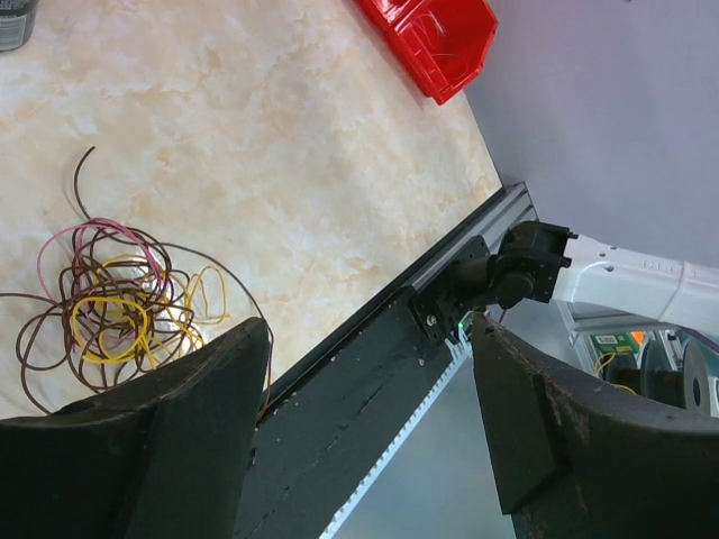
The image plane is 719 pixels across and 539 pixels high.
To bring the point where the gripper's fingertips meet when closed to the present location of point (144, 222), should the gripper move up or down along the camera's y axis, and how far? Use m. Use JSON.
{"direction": "up", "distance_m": 0.055}

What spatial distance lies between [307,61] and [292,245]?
0.211 metres

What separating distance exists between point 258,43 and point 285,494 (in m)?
0.422

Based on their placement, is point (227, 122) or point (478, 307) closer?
point (227, 122)

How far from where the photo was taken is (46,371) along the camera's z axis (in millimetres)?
273

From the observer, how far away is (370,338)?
467mm

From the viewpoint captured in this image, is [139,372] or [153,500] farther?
[139,372]

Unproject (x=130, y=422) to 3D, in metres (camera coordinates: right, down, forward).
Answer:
(-0.035, 0.023, 0.065)

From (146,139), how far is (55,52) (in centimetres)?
7.8

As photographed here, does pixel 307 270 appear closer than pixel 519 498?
No

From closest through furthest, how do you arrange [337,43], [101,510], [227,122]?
[101,510] < [227,122] < [337,43]

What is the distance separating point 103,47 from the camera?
33.0 centimetres

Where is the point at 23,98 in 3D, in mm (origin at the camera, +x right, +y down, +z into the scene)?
(-228, -115, 289)

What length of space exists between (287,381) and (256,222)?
0.145m

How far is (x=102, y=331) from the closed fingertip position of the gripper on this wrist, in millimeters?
235

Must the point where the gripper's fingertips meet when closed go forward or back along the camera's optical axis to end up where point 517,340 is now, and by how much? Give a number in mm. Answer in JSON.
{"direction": "back", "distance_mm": 33}

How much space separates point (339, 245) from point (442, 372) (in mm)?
205

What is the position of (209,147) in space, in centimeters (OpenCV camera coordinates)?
(-13.5, -10.6, 37.8)

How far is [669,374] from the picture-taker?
2.837ft

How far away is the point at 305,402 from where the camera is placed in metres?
0.398

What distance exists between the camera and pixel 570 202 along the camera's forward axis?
2.496 ft

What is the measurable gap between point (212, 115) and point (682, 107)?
2.047ft

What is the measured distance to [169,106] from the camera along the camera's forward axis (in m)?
0.358

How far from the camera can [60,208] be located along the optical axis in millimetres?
293

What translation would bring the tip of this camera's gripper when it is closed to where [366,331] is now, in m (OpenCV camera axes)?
(0.001, 0.046, 0.318)

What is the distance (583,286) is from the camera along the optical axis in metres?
0.457

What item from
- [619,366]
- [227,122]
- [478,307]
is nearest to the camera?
[227,122]
